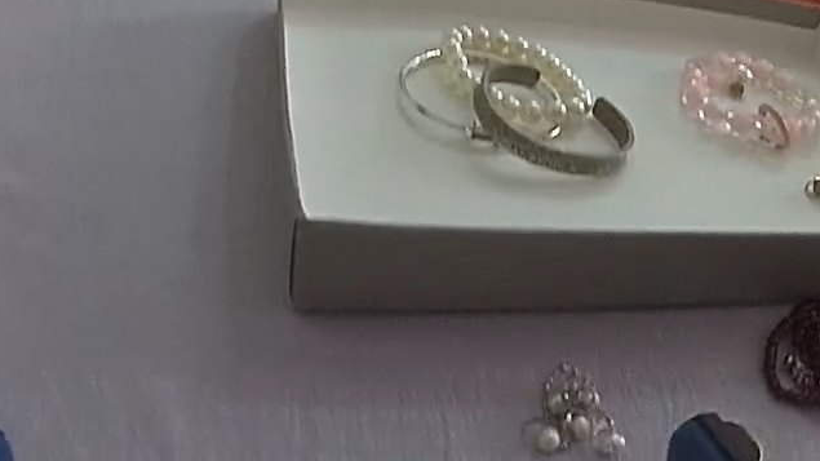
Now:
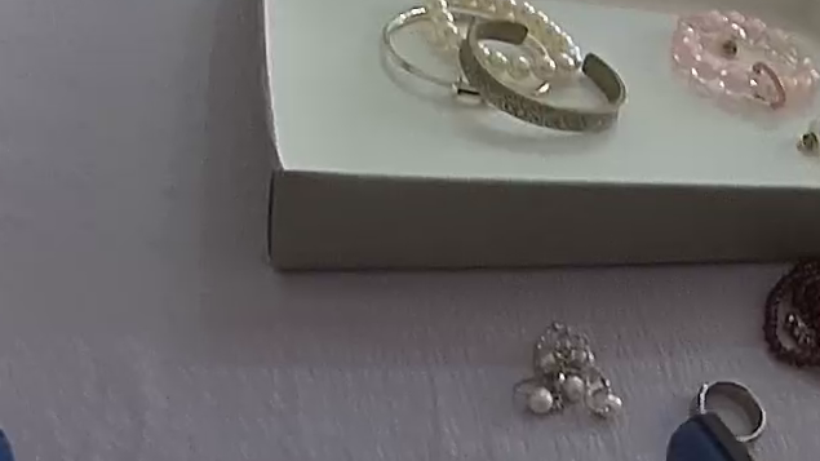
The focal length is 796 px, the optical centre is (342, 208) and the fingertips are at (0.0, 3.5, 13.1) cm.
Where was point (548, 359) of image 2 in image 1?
[556, 399]
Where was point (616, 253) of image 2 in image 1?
[622, 297]
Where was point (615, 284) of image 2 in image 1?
[620, 326]
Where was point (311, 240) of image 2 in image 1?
[330, 284]
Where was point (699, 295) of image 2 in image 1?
[701, 336]
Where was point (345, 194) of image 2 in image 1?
[364, 240]
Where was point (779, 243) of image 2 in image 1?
[780, 285]
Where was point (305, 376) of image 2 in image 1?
[324, 415]
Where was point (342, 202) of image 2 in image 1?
[361, 247]
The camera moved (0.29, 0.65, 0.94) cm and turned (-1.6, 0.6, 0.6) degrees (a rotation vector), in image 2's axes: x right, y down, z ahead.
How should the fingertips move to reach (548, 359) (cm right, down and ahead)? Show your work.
In image 1: (556, 399)
Lens distortion: too large to triangulate
Depth by eye: about 20.0 cm
Right of the camera: about 5.4 cm
Down from the camera: about 3.9 cm
From the fingertips = (right, down, depth) - fingertips = (5.4, 3.9, 20.0) - (0.0, 3.5, 13.1) = (5.4, 0.4, 6.9) cm
Would closing now pinch that exact spot? no
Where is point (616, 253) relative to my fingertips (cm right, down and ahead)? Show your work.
In image 1: (622, 297)
Lens distortion: too large to triangulate
Depth by eye: about 22.6 cm
Right of the camera: about 8.1 cm
Down from the camera: about 1.3 cm
From the fingertips = (right, down, depth) - fingertips = (8.1, 1.3, 22.6) - (0.0, 3.5, 13.1) = (8.1, -2.2, 9.5) cm
Would closing now pinch that exact spot? no
